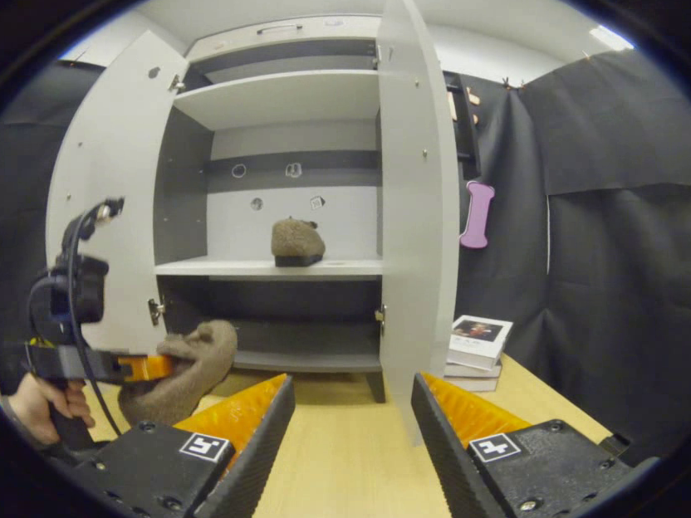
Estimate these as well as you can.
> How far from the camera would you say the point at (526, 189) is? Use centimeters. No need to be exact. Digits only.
89
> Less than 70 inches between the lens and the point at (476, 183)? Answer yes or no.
Yes.
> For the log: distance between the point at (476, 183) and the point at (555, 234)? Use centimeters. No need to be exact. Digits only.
42
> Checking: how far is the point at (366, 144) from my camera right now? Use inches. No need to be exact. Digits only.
27
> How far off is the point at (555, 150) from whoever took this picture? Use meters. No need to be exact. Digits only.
0.76
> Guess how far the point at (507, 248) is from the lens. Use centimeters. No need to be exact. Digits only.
93
